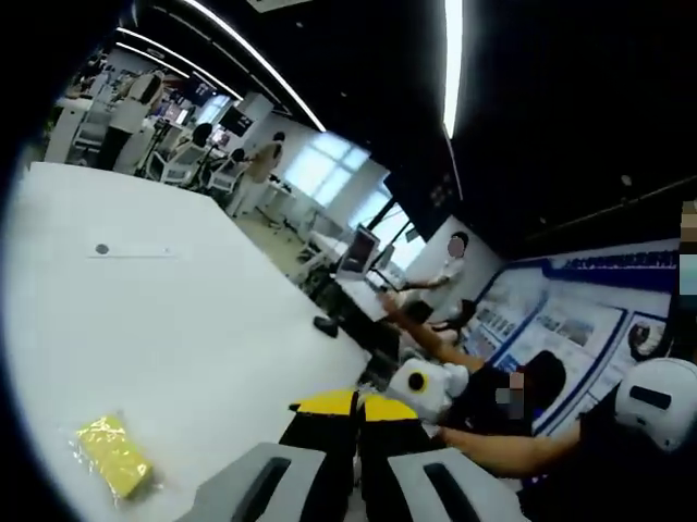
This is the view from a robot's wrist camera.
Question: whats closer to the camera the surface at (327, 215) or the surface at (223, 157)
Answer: the surface at (223, 157)

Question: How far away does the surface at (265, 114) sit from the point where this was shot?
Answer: 4.27 metres

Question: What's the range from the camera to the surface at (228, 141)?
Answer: 2.57 metres

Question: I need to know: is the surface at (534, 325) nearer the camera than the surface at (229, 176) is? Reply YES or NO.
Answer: YES

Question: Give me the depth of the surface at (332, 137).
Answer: 4.45 metres

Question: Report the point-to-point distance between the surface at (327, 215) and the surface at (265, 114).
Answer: 3.40 metres

